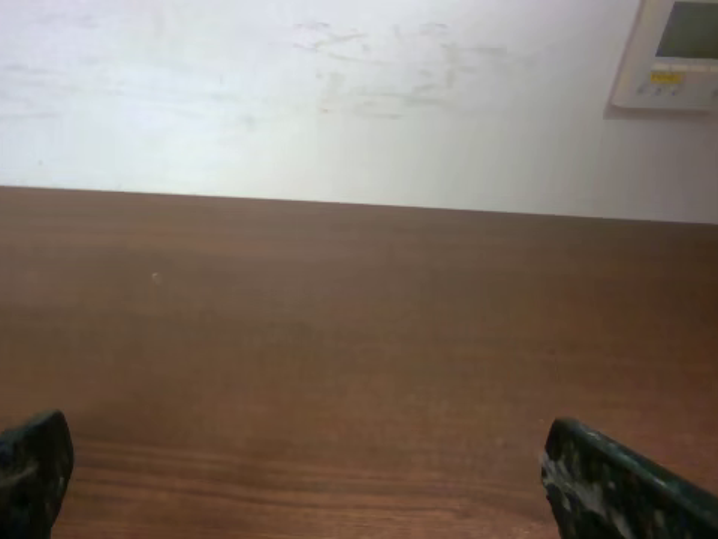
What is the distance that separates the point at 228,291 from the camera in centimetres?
43.3

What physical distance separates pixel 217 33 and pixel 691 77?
523 mm

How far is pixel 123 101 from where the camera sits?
544mm

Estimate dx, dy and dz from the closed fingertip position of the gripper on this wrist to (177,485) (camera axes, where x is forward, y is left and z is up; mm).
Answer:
(168, 92, -87)

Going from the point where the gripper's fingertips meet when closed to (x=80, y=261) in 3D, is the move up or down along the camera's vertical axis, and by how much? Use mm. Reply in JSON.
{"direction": "up", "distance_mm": 42}

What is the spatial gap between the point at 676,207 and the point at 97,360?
694 mm

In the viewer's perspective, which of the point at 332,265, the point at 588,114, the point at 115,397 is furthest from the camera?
the point at 588,114

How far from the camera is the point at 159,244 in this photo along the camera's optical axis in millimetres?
492

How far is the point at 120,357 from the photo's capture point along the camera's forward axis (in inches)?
13.58

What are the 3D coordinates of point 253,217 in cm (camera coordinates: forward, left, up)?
(56.9, 12.6, 6.1)

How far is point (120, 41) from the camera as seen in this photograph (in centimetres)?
51.2

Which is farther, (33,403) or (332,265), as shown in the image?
(332,265)

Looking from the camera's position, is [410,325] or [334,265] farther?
[334,265]

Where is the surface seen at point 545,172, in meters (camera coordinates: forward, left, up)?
(0.625, -0.229, 0.120)

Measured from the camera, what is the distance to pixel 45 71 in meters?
0.520

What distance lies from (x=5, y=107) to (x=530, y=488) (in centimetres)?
65.9

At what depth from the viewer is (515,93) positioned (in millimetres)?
573

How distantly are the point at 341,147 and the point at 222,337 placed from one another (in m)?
0.307

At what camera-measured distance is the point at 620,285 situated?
0.513 m

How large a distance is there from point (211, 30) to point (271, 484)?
0.467 metres

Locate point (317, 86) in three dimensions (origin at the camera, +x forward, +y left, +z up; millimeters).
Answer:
(552, 48, 210)

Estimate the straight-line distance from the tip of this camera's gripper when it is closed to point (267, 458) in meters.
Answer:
0.212

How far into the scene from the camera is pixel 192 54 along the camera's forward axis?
52.5 centimetres

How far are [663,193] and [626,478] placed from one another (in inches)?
26.74

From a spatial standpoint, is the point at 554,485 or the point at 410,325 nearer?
the point at 554,485

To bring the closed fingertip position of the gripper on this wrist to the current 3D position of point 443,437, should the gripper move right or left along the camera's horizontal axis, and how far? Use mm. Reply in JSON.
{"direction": "right", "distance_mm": 62}

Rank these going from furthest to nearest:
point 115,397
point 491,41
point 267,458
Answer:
point 491,41, point 115,397, point 267,458
